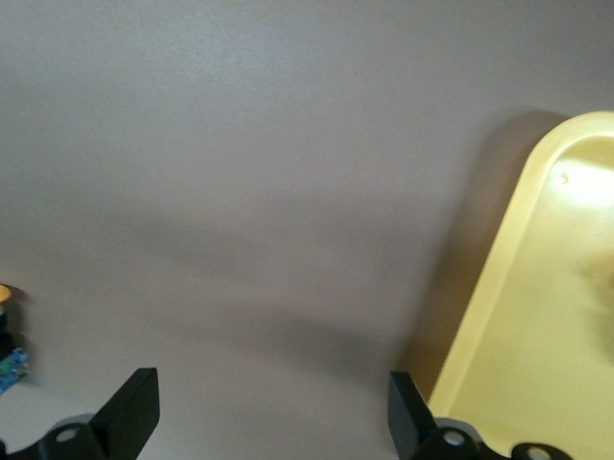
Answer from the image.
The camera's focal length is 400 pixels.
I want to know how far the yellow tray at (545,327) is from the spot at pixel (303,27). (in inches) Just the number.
10.0
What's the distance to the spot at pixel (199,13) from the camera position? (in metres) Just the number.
0.246
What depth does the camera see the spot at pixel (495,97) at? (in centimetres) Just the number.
24.3
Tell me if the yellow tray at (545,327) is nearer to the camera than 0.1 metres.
No.
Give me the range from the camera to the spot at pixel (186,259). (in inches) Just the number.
11.0
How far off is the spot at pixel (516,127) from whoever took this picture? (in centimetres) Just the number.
24.6
